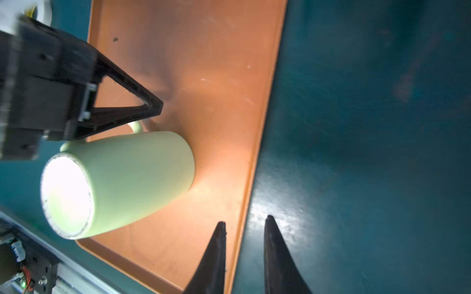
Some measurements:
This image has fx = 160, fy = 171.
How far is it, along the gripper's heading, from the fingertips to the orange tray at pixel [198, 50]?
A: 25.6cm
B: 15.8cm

B: 15.8cm

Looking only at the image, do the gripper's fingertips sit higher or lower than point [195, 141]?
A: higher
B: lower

B: lower

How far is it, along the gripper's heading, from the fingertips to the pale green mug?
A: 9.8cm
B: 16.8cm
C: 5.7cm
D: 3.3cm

D: 3.3cm

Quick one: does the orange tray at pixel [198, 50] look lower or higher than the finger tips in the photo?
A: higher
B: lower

A: higher

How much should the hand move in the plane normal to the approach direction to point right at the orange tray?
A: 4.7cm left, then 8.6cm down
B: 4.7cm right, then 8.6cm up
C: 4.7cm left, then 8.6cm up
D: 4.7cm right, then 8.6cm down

C: 4.7cm left, then 8.6cm up

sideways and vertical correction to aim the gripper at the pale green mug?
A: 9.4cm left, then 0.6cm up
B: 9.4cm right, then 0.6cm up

A: 9.4cm left, then 0.6cm up

